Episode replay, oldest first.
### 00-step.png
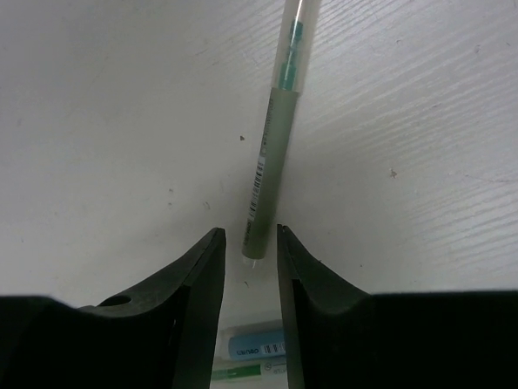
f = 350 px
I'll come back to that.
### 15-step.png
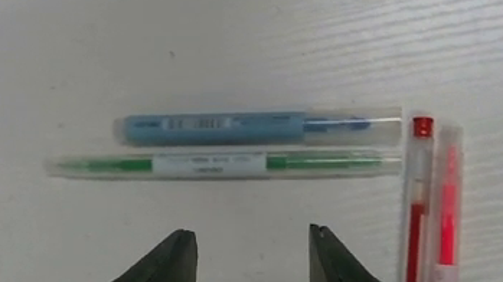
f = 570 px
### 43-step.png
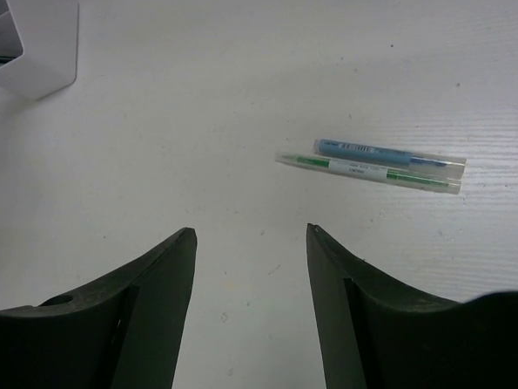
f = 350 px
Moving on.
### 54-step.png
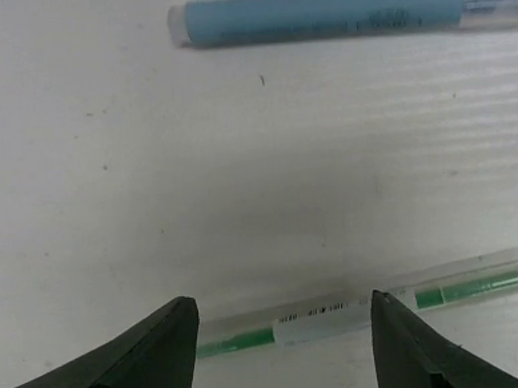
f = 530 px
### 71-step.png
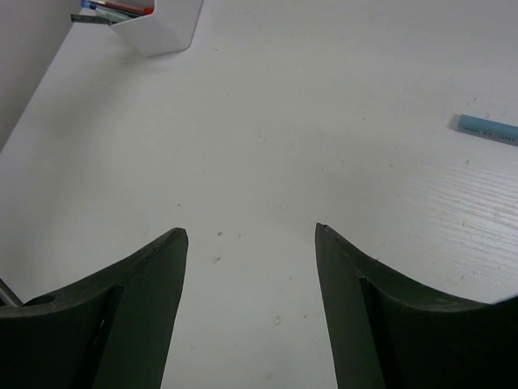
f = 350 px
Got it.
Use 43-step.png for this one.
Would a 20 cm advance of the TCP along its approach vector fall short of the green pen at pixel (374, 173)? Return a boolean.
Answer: false
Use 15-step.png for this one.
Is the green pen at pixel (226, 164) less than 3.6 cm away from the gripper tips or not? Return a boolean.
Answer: false
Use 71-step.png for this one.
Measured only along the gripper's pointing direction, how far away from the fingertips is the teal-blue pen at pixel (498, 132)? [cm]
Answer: 12.9
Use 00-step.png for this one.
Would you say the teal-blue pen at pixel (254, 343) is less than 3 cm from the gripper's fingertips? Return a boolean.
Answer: false
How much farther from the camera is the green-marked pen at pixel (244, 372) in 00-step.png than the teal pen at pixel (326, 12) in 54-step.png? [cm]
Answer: 3.5
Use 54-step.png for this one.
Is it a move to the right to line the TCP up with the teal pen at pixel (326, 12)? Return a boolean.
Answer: true
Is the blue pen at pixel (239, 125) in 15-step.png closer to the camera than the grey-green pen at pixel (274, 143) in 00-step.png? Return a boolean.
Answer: false
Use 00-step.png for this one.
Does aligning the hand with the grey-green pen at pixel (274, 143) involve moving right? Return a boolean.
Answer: true
